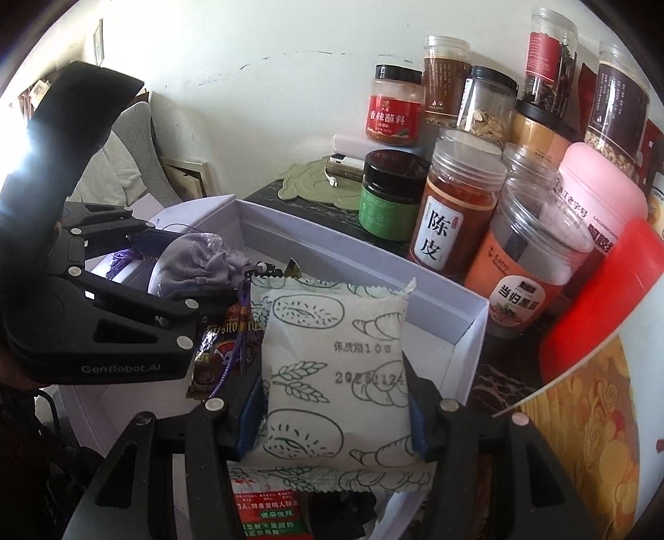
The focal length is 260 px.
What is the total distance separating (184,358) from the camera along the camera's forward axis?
0.271ft

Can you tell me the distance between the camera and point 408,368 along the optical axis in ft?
0.311

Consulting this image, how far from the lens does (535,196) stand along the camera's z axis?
0.139 meters

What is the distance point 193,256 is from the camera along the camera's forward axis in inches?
5.24

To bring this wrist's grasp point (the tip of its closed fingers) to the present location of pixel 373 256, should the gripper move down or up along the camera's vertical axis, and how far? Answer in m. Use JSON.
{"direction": "up", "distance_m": 0.058}

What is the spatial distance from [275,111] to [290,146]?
82mm

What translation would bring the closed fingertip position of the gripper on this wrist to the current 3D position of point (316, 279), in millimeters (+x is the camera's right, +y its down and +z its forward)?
(-13, -43, 93)

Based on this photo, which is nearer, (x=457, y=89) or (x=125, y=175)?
(x=457, y=89)

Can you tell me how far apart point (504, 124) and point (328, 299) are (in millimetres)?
261

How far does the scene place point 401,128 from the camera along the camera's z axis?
0.262 metres

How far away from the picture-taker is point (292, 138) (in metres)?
0.436

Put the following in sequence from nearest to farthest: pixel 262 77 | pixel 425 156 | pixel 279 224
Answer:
pixel 279 224, pixel 425 156, pixel 262 77

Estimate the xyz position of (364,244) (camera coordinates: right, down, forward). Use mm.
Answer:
(24, -29, 171)

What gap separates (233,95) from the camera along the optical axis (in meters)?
0.431

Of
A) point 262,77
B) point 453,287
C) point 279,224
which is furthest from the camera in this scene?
point 262,77

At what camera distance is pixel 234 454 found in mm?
61

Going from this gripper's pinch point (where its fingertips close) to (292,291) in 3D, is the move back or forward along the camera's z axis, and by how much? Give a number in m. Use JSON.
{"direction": "back", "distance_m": 0.021}

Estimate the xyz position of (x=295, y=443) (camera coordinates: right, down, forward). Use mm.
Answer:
(-11, 51, 71)

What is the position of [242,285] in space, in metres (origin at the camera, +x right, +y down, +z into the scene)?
(-0.049, -0.001, 0.137)

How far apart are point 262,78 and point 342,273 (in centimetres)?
46.0

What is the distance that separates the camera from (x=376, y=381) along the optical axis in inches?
3.33

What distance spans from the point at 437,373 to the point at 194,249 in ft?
0.593

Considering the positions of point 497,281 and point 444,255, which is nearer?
point 497,281

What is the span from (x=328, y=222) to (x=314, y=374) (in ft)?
0.735

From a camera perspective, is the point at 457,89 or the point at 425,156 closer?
the point at 457,89

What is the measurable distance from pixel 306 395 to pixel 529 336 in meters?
0.219

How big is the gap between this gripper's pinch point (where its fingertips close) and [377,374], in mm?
46
